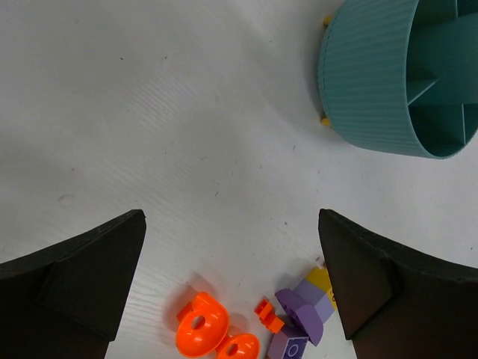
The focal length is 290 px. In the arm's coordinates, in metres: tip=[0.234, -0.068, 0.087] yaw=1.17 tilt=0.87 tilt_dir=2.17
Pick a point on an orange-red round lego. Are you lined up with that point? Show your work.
Orange-red round lego: pixel (202, 332)
Where the gripper would land, going straight down: (173, 188)
Offset right in the image ~ 0.015 m
Offset up in the image ~ -0.123 m
Image right, in the arm's axes = (cos(yaw), sin(yaw)) = (cos(1.17), sin(1.17)) = (0.390, 0.921)
Image up, in the arm's axes = (-sin(yaw), cos(yaw)) = (-0.921, 0.390)
Move = offset right * image right + offset up * image up = 0.015 * (0.390, 0.921) + (-0.123) * (-0.921, 0.390) = (0.119, -0.034) m
Target = tip + move = (0.234, -0.068) + (0.119, -0.034) = (0.353, -0.102) m
Distance to move = sqrt(0.119**2 + (-0.034)**2) = 0.124 m
Lined up (within 0.02 m)? 0.124 >= 0.02, so no
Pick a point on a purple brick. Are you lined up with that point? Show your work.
Purple brick: pixel (306, 289)
Where the gripper would land, going straight down: (173, 188)
Offset right in the image ~ 0.133 m
Offset up in the image ~ -0.122 m
Image right, in the arm's axes = (cos(yaw), sin(yaw)) = (cos(1.17), sin(1.17)) = (0.390, 0.921)
Image up, in the arm's axes = (-sin(yaw), cos(yaw)) = (-0.921, 0.390)
Move = offset right * image right + offset up * image up = 0.133 * (0.390, 0.921) + (-0.122) * (-0.921, 0.390) = (0.164, 0.075) m
Target = tip + move = (0.234, -0.068) + (0.164, 0.075) = (0.398, 0.007) m
Distance to move = sqrt(0.164**2 + 0.075**2) = 0.180 m
Lined up (within 0.02 m)? 0.180 >= 0.02, so no
